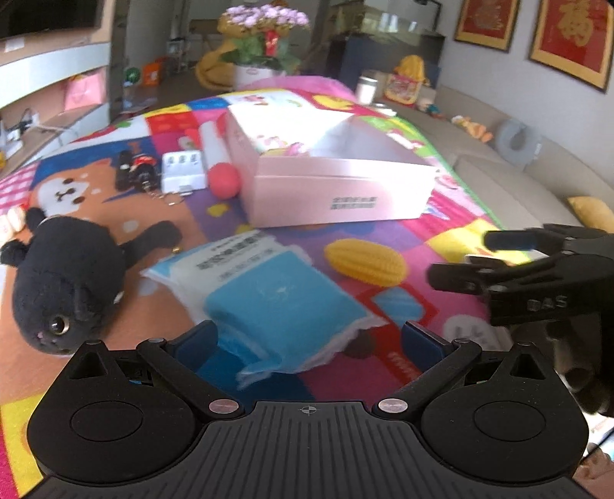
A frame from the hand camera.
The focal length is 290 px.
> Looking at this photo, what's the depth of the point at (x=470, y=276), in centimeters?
15.4 centimeters
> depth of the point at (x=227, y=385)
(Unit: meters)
0.142 meters
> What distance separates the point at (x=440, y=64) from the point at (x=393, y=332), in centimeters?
289.1 centimeters
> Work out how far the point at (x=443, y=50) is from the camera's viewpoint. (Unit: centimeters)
199.6 centimeters
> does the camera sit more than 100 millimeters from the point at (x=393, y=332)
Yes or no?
yes
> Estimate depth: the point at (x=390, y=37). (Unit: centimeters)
198.5 centimeters
